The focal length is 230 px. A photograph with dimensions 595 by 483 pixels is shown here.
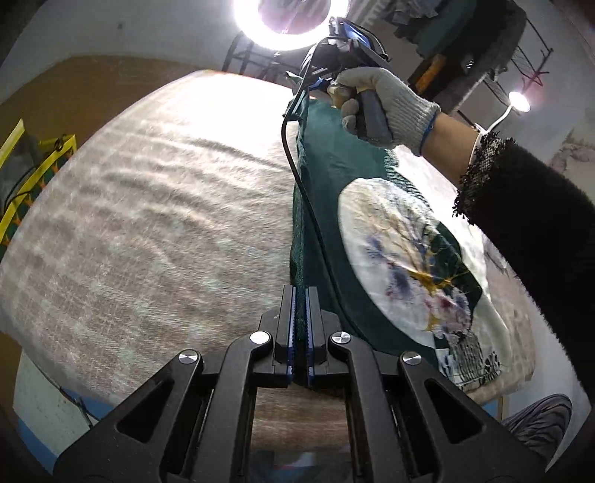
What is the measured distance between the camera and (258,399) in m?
0.127

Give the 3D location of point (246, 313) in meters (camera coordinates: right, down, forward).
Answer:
(-0.040, 0.060, 0.164)

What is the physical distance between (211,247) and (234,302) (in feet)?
0.168

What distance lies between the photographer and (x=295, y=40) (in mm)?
402

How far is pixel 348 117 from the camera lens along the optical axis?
245 mm

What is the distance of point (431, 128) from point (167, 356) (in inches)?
12.29

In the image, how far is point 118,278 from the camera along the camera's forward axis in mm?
134

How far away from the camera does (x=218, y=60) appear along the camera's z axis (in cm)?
108.4

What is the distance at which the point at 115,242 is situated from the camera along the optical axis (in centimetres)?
14.7

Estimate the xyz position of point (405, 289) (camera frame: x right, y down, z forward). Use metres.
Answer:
(0.119, 0.062, 0.234)

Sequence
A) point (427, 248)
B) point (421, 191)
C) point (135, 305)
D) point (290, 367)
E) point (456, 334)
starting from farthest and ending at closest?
point (421, 191) > point (427, 248) > point (456, 334) > point (135, 305) > point (290, 367)

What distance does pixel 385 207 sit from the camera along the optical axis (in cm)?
31.7

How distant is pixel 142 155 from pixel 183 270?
0.162 m

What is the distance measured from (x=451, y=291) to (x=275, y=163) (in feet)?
1.002

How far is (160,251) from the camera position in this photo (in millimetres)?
162

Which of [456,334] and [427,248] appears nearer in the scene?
[456,334]

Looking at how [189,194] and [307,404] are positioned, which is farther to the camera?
[189,194]

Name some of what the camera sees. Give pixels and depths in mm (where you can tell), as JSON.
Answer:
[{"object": "dark metal rack", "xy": [522, 66]}, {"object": "green shirt", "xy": [327, 207], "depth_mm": 267}, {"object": "beige checked woven blanket", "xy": [156, 222], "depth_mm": 174}]
